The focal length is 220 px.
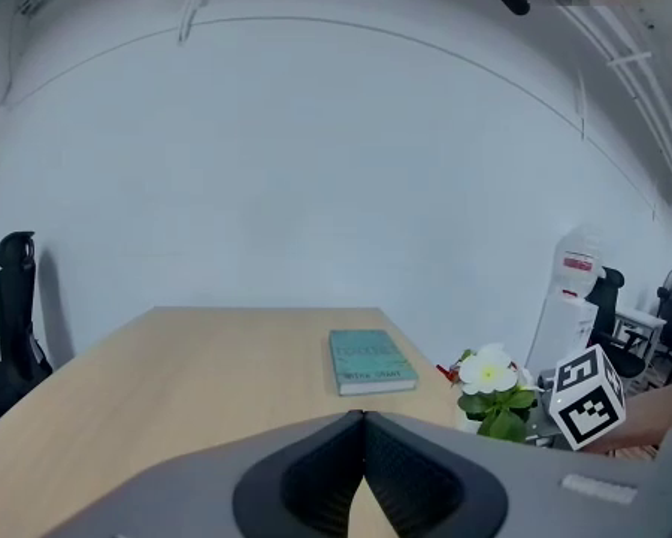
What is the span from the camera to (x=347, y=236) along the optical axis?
948mm

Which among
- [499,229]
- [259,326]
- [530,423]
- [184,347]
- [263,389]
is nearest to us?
[530,423]

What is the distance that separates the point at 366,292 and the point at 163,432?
85.7cm

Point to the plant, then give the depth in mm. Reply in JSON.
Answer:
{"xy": [493, 384], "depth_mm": 194}

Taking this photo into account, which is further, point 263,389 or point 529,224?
point 529,224

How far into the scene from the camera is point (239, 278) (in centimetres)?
92.2

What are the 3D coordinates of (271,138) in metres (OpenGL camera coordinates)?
(-0.261, 0.525, -0.859)

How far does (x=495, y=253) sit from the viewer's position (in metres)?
1.04

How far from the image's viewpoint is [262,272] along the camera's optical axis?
3.051ft

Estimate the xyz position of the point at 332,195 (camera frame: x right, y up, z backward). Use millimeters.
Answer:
(-17, 300, -918)

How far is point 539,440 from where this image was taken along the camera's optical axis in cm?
14.7

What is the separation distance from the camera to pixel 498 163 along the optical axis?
3.184 feet

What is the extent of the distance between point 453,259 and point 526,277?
57.7cm

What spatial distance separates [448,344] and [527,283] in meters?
0.65

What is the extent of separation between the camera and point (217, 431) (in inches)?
11.15

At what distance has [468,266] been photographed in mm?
1034

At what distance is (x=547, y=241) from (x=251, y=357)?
5.446ft

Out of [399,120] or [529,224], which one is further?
[529,224]
